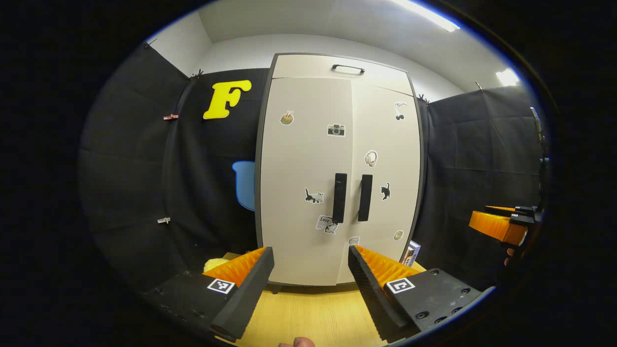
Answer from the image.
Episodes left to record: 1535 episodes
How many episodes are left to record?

1535 episodes

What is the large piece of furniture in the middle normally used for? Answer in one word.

Storage

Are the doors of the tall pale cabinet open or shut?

The cabinet doors are shut.

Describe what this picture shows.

A fisheye view shows a gripper with orange fingers in front of a pale cabinet with black handles and stickers, with dark fabric on both sides and a yellow letter F on the left.

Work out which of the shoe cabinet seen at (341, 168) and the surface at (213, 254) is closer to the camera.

the shoe cabinet seen at (341, 168)

